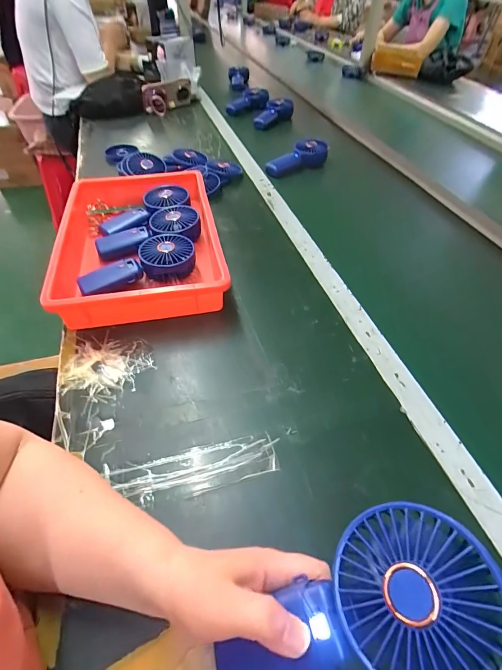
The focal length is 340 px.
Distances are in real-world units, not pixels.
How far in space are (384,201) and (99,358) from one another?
3.219 feet

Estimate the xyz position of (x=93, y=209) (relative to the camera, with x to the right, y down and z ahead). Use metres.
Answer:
(-0.314, -0.250, 0.686)

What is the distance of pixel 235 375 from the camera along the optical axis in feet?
1.459

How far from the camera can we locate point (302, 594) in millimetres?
216

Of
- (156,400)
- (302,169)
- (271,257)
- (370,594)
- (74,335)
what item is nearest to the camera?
(370,594)

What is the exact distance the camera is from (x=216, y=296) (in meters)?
0.483

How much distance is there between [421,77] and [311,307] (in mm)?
1742

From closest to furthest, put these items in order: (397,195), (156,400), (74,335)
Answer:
1. (156,400)
2. (74,335)
3. (397,195)

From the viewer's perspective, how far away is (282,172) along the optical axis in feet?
2.868

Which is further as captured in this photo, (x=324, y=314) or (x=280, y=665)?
(x=324, y=314)

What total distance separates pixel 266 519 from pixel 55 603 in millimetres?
187

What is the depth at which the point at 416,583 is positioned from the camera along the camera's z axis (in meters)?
0.179

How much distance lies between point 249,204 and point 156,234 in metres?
0.252

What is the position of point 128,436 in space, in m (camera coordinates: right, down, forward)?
(-0.137, 0.113, 0.382)

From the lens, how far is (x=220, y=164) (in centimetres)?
83.6

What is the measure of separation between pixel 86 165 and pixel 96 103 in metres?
0.381

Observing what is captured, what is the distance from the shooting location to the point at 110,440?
0.377 meters

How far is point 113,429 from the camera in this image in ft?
1.273

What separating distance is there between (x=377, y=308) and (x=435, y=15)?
1833 millimetres

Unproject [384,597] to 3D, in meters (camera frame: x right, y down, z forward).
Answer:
(0.071, 0.140, 0.183)

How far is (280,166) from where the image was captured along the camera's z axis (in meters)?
0.895

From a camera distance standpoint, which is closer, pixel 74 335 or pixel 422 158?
pixel 74 335

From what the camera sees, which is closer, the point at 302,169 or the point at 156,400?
the point at 156,400
